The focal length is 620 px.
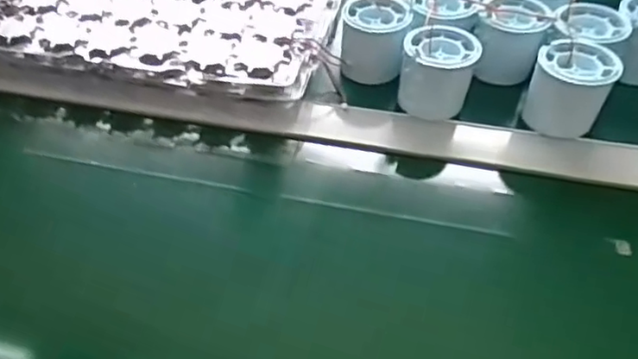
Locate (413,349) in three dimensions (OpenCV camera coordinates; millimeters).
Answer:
(110, 203, 743)

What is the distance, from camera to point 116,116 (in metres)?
0.542

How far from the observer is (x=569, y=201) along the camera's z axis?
0.707 meters

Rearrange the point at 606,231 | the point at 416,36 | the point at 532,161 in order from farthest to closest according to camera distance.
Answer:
the point at 606,231, the point at 532,161, the point at 416,36

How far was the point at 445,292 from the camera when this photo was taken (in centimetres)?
74.6

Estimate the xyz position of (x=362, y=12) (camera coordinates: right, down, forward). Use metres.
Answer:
(0.033, -0.135, 0.519)

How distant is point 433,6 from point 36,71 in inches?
13.20

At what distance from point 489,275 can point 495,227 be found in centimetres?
5.6

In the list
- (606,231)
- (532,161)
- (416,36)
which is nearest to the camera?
(416,36)

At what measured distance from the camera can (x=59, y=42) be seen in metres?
0.484

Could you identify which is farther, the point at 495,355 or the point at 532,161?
the point at 495,355

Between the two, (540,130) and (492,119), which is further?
(492,119)

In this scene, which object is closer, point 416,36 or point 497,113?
point 416,36

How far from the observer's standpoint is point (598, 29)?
520 mm

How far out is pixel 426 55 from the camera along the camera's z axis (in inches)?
18.82

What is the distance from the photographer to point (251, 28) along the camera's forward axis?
0.516 meters

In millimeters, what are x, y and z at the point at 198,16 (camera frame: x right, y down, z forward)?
(-103, -138, 523)

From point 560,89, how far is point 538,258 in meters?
0.298

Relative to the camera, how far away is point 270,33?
1.666 feet

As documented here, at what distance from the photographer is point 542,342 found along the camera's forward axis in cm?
71.0

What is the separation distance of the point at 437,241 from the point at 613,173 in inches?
9.69

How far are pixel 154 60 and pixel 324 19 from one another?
162 mm
